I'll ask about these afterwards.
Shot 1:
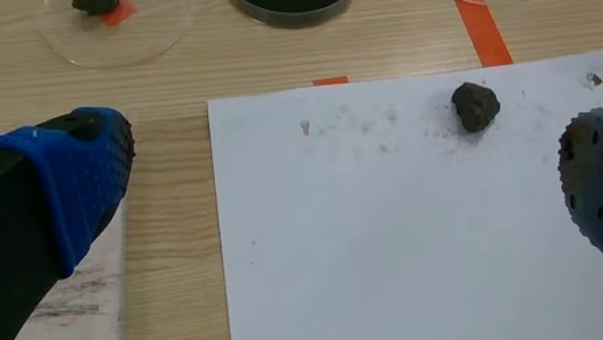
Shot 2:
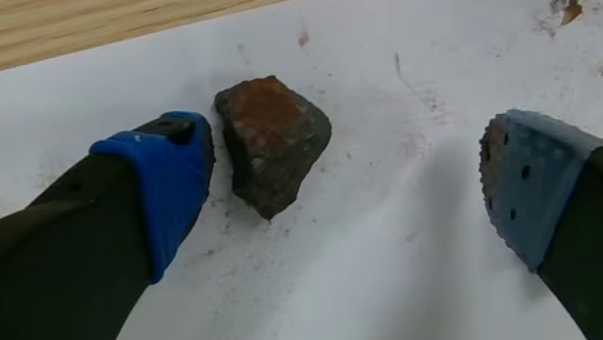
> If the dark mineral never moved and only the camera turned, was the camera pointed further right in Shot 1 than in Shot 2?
No
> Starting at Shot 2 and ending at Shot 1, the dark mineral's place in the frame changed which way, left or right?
Right
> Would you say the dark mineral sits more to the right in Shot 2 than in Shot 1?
No
